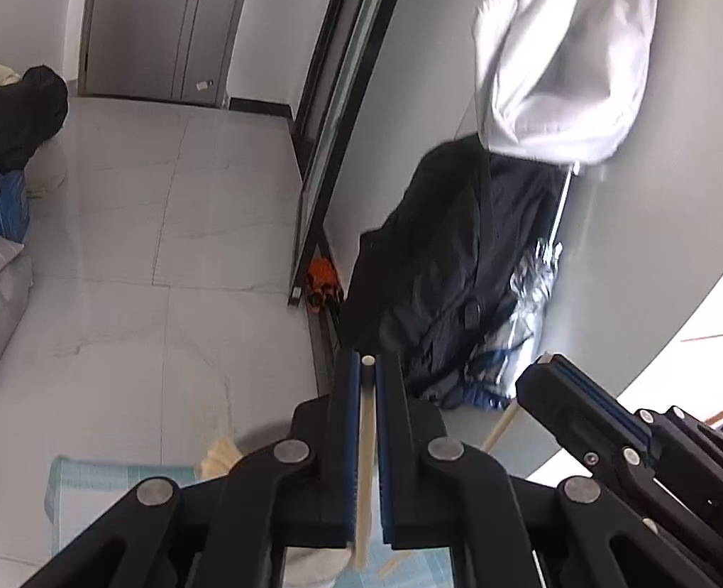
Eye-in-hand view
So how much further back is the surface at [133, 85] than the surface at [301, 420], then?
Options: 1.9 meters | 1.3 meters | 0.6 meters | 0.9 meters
1.9 meters
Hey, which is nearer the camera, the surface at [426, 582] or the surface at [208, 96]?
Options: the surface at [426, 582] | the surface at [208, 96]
the surface at [426, 582]
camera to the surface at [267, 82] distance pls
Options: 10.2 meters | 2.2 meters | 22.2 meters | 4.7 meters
2.2 meters
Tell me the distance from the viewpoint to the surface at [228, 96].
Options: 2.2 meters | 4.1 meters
2.2 meters
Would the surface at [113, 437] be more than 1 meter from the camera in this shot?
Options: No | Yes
No
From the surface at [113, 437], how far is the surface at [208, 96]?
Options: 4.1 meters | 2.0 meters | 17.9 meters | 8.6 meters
2.0 meters
